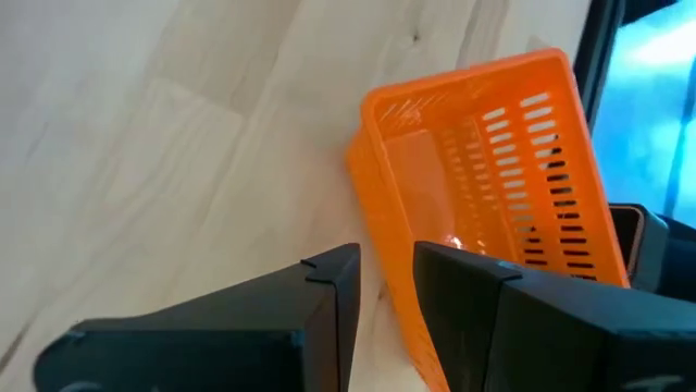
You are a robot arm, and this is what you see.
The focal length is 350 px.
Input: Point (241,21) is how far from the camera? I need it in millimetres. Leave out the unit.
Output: 165
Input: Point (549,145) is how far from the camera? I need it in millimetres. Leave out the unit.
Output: 184
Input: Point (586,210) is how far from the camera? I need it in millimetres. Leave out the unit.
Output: 177
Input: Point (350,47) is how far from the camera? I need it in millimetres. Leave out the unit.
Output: 188
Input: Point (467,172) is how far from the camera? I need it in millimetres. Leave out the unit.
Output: 212
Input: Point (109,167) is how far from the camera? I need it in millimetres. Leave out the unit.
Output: 143
